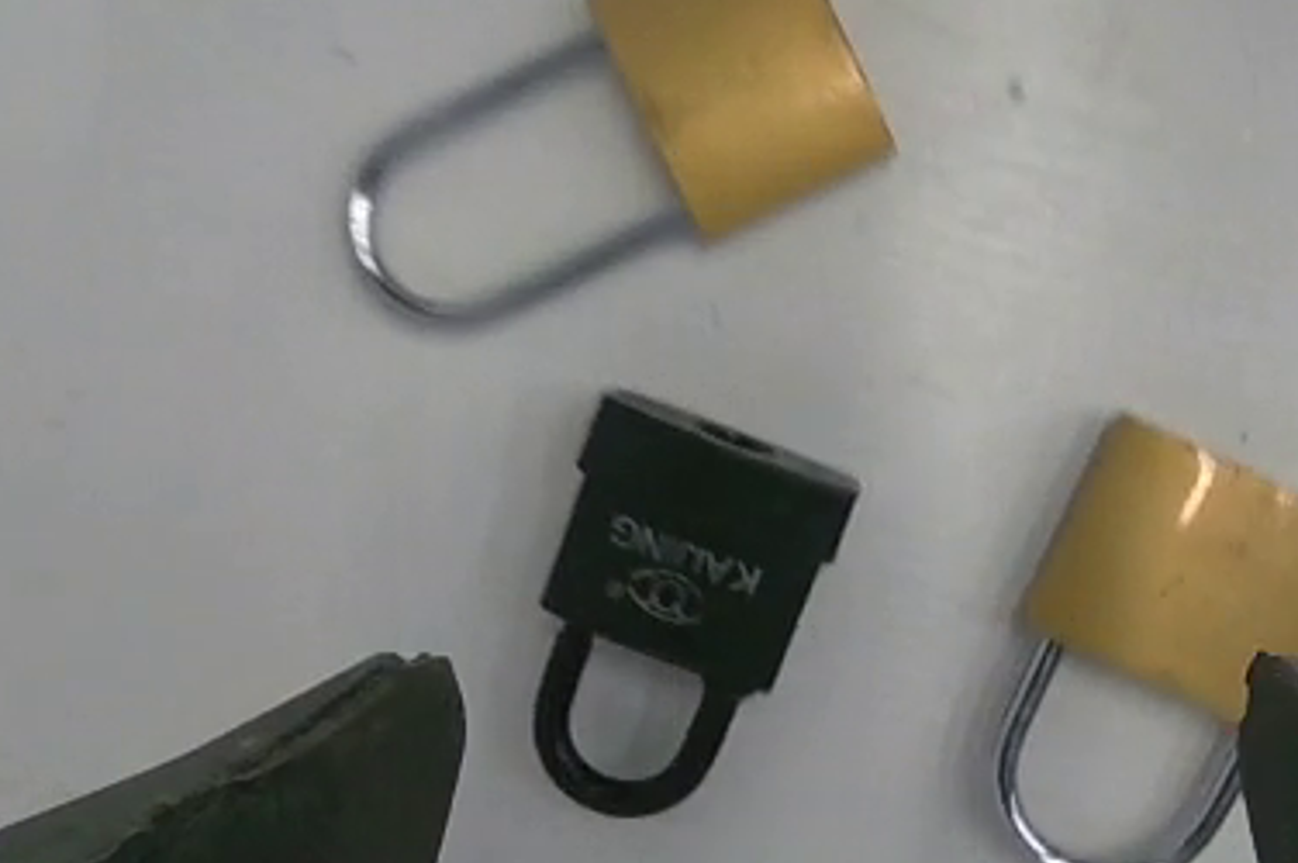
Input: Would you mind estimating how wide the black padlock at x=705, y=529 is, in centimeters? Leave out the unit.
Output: 5.1
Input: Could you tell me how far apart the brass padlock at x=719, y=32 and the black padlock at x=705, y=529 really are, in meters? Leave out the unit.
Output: 0.101
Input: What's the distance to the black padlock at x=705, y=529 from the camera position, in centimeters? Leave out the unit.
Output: 27.8
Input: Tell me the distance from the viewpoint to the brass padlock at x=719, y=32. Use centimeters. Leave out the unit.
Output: 27.4
